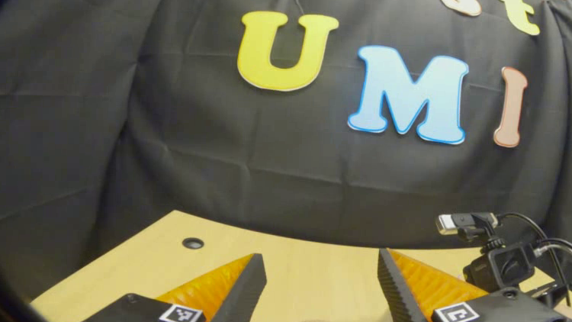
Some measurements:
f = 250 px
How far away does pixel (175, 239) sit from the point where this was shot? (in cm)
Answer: around 58.1 cm
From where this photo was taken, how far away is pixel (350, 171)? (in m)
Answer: around 0.787 m
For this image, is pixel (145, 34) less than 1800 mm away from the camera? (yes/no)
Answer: yes
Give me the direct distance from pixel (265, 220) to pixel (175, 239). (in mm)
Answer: around 352 mm
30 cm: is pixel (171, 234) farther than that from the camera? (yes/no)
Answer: yes
